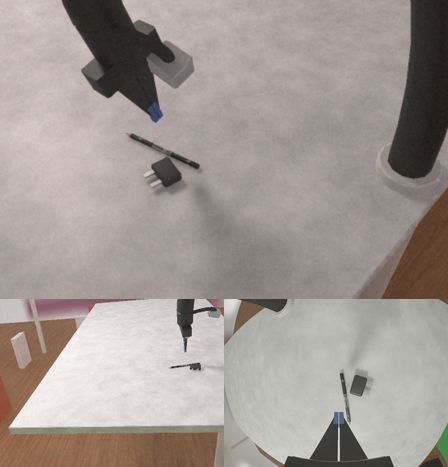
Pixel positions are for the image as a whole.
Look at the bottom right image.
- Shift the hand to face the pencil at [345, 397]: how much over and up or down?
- 1.6 centimeters right, 0.4 centimeters up
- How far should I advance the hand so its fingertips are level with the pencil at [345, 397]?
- 6.2 centimeters
